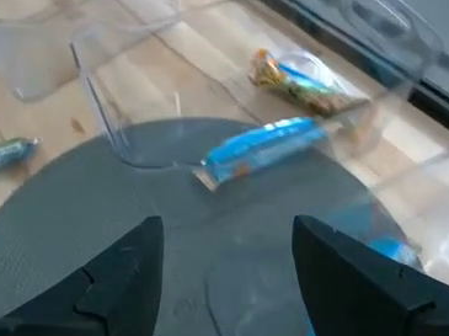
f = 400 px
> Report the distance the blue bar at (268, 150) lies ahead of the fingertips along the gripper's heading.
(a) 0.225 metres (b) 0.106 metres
(a) 0.225 metres
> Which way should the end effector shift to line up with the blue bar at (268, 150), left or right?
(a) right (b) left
(a) right
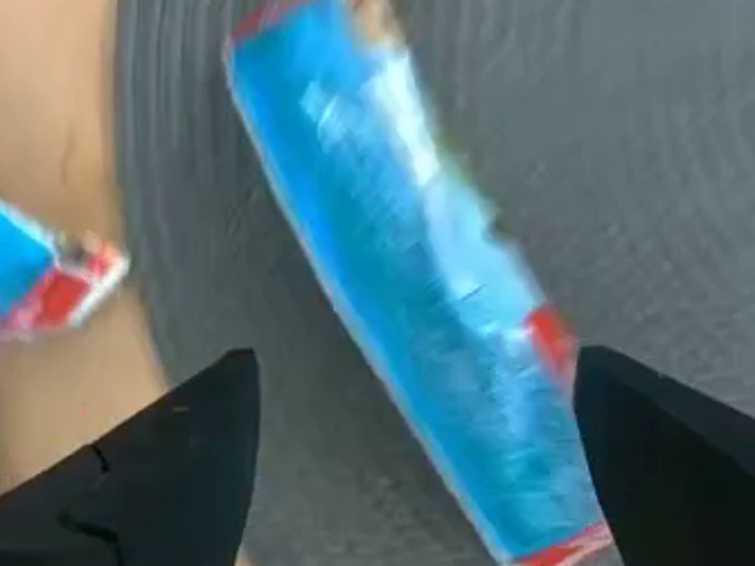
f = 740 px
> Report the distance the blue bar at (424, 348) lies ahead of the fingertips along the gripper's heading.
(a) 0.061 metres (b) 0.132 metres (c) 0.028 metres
(c) 0.028 metres
